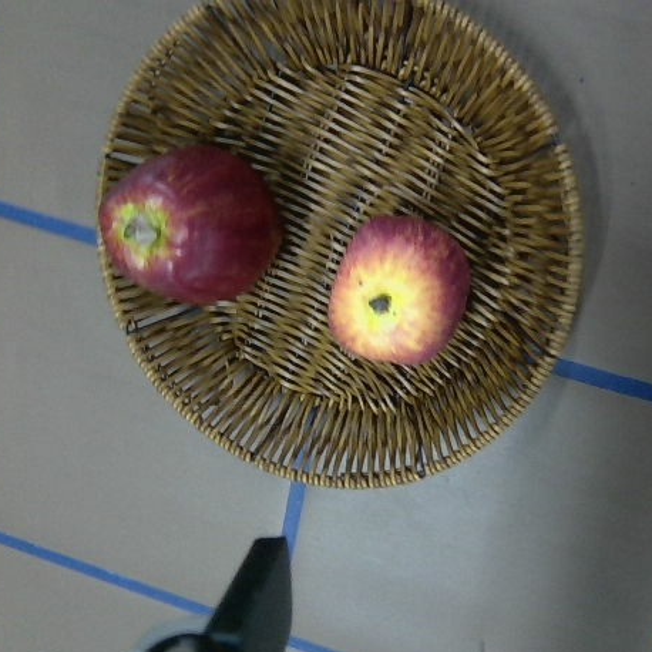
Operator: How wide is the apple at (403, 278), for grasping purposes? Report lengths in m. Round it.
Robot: 0.06
